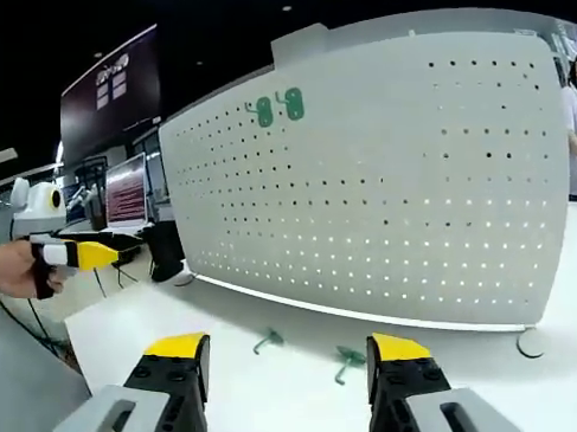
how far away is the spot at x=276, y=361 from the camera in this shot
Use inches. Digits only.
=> 11
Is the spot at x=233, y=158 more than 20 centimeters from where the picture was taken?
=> Yes.
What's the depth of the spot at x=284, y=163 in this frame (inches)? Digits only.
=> 14
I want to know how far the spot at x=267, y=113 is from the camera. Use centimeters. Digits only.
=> 34
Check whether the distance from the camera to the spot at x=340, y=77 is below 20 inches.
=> Yes.
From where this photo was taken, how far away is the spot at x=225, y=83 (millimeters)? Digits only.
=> 3673
